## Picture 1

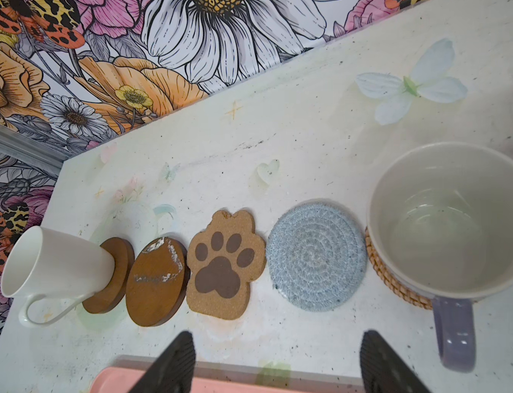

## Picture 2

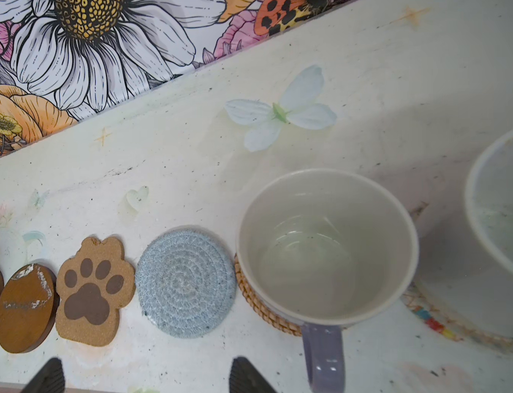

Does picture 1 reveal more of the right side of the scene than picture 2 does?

no

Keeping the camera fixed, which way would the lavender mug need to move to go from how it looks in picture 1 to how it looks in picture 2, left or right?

left

